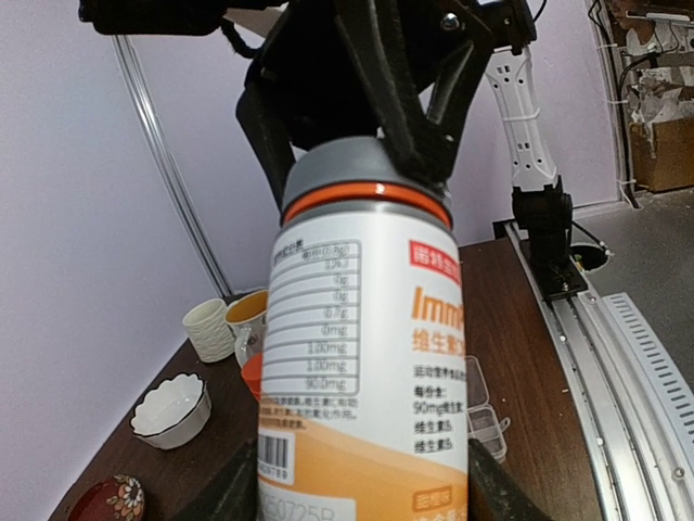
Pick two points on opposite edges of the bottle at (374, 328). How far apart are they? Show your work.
True span ≈ 4.5 cm
Endpoints: (268, 328), (463, 328)
Span in pixels = 463 - 268 = 195 px
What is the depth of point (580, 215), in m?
0.651
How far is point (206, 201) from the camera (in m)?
0.863
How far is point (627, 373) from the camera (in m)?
0.308
